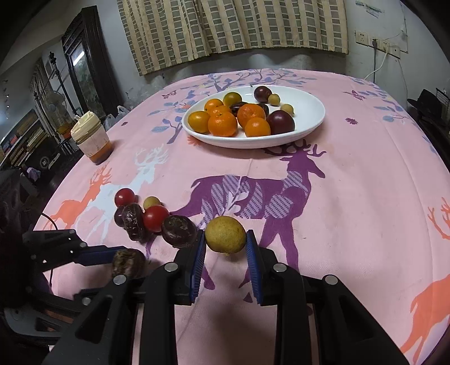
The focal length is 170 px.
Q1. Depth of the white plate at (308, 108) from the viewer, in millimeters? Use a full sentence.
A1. Measured from the camera, the white plate at (308, 108) is 267 millimeters away.

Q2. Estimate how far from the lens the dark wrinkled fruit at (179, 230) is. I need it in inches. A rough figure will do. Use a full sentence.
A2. From where the picture was taken, the dark wrinkled fruit at (179, 230) is about 6 inches away.

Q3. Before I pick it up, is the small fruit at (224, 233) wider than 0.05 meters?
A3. No.

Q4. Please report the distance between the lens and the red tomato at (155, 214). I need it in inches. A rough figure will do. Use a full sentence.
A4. The depth of the red tomato at (155, 214) is 6 inches.

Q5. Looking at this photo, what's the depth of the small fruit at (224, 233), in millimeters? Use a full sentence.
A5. Seen from the camera, the small fruit at (224, 233) lies at a depth of 109 millimeters.

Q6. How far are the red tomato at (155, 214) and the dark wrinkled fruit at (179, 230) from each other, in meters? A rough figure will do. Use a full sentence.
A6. The distance of the red tomato at (155, 214) from the dark wrinkled fruit at (179, 230) is about 0.03 meters.

